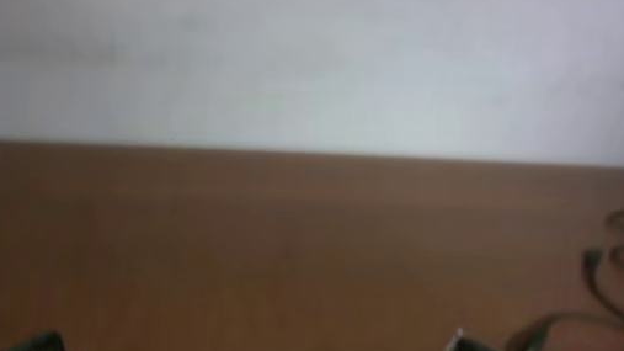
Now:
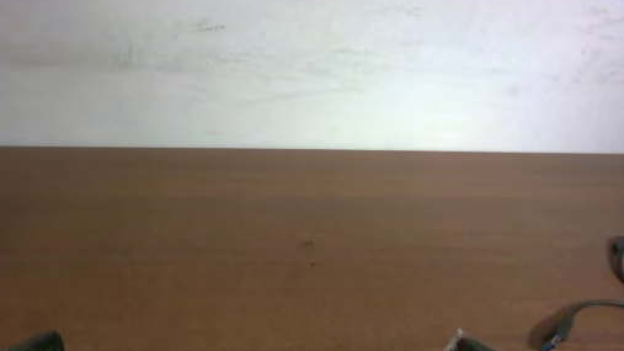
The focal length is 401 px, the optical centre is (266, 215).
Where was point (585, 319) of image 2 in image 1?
[558, 331]
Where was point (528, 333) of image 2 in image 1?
[504, 344]
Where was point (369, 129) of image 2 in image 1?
[358, 135]
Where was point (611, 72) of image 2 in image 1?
[592, 87]
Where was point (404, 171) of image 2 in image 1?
[390, 178]
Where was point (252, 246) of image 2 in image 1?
[239, 252]
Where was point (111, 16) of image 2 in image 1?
[101, 13]
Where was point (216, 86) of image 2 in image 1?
[206, 87]
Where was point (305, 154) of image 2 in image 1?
[294, 158]
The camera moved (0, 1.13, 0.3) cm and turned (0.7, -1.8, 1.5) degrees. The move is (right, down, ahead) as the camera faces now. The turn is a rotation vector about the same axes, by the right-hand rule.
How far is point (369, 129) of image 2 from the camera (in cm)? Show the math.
Same point in image 1: (358, 135)
Lens distortion: small
Without the rotation = (358, 135) rotated by (-0.7, 1.8, -1.5) degrees = (369, 137)
Shift in y = 137 − 129 = 8 px, too small to triangulate
Depth ≈ 61.5 cm
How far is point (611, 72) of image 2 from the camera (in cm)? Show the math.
Same point in image 1: (592, 87)
Lens distortion: small
Without the rotation = (592, 87) rotated by (-0.7, 1.8, -1.5) degrees = (609, 80)
Shift in y = 80 − 72 = 8 px, too small to triangulate
Depth ≈ 58.5 cm
